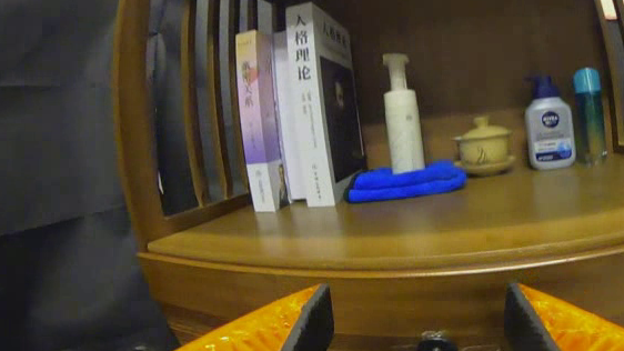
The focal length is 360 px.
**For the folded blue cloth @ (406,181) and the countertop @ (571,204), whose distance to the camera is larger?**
The folded blue cloth.

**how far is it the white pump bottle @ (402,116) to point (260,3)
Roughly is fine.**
33 cm.

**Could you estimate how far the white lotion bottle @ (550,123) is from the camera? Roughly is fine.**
38 cm.

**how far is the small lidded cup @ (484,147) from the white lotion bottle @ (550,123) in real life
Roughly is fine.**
9 cm.

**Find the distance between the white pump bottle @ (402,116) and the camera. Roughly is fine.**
44 cm.

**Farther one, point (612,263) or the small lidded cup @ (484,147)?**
The small lidded cup @ (484,147).

